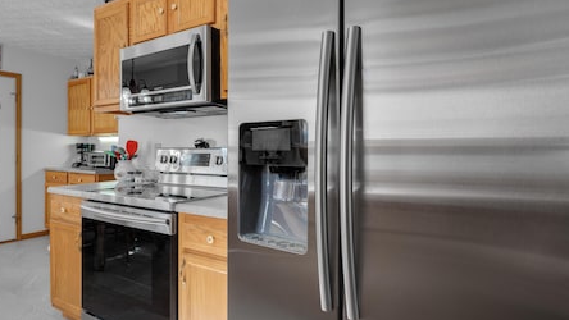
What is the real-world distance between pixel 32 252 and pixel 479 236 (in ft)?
14.7

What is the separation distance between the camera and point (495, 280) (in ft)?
2.83

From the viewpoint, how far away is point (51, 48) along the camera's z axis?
4.32 m

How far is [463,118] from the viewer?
878 mm

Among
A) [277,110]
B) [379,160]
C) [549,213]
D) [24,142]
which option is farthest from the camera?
[24,142]

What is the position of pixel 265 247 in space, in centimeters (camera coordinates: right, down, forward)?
(-6, 28, 121)

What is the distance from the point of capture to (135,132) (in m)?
2.76

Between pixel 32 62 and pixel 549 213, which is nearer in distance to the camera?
pixel 549 213

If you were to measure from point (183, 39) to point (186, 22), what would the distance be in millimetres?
132

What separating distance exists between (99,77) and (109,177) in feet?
6.48

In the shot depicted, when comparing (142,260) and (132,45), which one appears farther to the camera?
(132,45)

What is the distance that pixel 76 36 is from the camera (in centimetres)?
392

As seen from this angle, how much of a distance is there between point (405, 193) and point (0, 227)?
195 inches

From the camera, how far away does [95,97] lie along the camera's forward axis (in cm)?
265

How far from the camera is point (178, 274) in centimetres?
165

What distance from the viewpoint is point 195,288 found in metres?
1.60

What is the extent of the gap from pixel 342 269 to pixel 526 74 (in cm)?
60

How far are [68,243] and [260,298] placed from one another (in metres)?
1.59

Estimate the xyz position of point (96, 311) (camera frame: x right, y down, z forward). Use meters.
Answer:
(-1.02, 0.82, 1.99)

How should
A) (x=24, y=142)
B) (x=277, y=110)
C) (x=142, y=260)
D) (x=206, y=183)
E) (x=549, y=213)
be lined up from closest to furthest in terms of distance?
(x=549, y=213) → (x=277, y=110) → (x=142, y=260) → (x=206, y=183) → (x=24, y=142)

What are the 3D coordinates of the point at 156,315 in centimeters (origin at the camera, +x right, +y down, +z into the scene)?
(-58, 71, 171)

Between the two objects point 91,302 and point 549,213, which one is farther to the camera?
point 91,302

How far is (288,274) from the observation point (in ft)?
3.78
